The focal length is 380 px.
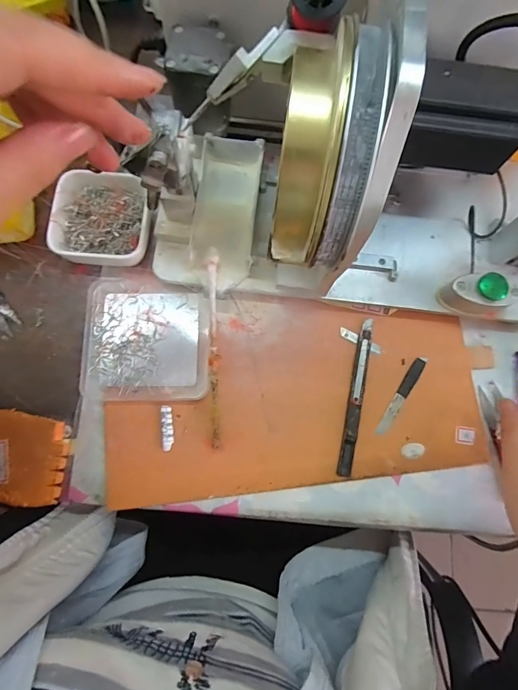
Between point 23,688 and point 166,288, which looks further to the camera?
point 166,288

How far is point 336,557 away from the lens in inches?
15.49

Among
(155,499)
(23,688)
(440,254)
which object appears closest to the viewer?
(23,688)

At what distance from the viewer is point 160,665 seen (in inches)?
8.57

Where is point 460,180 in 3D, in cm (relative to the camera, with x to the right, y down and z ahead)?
(19.7, -16.1, 37.0)

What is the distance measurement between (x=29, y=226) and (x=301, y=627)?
0.43 meters

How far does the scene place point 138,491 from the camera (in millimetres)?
306

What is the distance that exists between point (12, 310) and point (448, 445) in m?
0.40

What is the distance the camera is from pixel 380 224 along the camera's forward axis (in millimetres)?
345

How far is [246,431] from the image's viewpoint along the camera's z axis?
1.054ft

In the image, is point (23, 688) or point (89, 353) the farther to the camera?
point (89, 353)

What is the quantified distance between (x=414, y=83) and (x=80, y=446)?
331 millimetres

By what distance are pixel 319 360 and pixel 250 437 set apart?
0.300 feet

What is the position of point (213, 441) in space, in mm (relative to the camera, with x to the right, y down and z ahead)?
(-38, 81, 315)

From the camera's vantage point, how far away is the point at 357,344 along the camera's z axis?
0.34 metres

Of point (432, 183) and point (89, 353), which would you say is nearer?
point (89, 353)

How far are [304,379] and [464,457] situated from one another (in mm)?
152

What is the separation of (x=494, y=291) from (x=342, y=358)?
0.13 metres

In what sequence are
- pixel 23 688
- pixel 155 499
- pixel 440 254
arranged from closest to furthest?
pixel 23 688 → pixel 155 499 → pixel 440 254

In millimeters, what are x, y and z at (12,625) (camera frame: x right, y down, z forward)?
(-144, 164, 221)

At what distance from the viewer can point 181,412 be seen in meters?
0.32

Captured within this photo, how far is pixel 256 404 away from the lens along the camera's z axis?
327mm

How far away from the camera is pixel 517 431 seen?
0.910 feet
